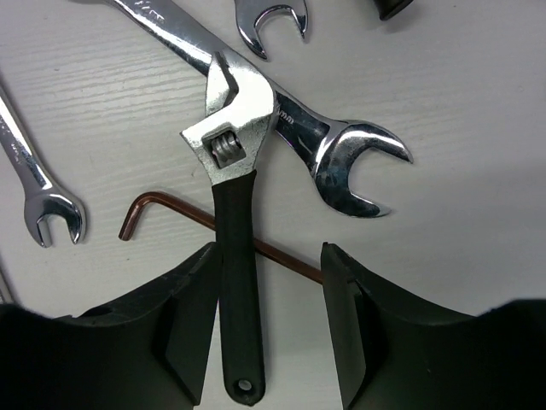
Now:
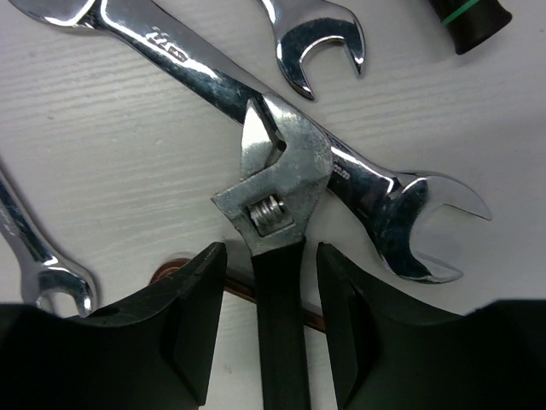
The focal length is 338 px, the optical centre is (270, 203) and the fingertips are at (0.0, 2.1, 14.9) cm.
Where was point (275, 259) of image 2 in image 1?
[231, 188]
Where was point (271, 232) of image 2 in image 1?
[228, 164]
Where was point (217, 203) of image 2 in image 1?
[184, 137]
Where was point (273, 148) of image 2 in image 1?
[229, 91]
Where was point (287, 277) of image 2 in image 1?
[240, 203]
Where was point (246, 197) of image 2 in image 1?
[207, 132]
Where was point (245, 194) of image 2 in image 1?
[206, 129]
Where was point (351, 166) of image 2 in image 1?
[295, 112]
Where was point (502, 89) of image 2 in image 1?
[422, 53]
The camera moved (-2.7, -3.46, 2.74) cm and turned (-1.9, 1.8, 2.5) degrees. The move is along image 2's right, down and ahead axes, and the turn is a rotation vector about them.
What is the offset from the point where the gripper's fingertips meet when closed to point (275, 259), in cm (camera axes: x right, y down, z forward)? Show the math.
Same point in image 1: (231, 188)
Lens distortion: small
Without the rotation = (231, 188) rotated by (1.9, -1.8, -2.5) degrees = (219, 179)
Shift in y = 179 − 259 = -80 px
Pixels from centre = 179 − 203 = -24 px
Depth = (focal length × move down − pixels from centre × move ahead) / shift = (338 × (-3.46) − (-24) × 2.74) / (-80) = (-1169.48 − (-65.76)) / (-80) = -1103.72 / (-80) = 13.8 cm
Right of the camera = (x − centre x) × depth / focal length = (275 − 270) × 13.8 / 338 = 0.2 cm
Down from the camera = (y − centre y) × depth / focal length = (259 − 203) × 13.8 / 338 = 2.3 cm
Offset = (right, down, depth) − fingertips = (0.2, 2.3, 13.8) − (0.0, 2.1, 14.9) = (0.2, 0.2, -1.1) cm
Between the fingers? yes
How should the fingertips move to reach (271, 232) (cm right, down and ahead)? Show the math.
Same point in image 1: (228, 164)
Lens distortion: small
Without the rotation = (228, 164) rotated by (1.9, -1.8, -2.5) degrees = (215, 155)
Shift in y = 155 − 232 = -77 px
Pixels from centre = 155 − 203 = -48 px
Depth = (focal length × move down − pixels from centre × move ahead) / shift = (338 × (-3.46) − (-48) × 2.74) / (-77) = (-1169.48 − (-131.52)) / (-77) = -1037.96 / (-77) = 13.5 cm
Right of the camera = (x − centre x) × depth / focal length = (271 − 270) × 13.5 / 338 = 0.0 cm
Down from the camera = (y − centre y) × depth / focal length = (232 − 203) × 13.5 / 338 = 1.2 cm
Offset = (right, down, depth) − fingertips = (0.0, 1.2, 13.5) − (0.0, 2.1, 14.9) = (0.0, -0.9, -1.4) cm
Between the fingers? maybe
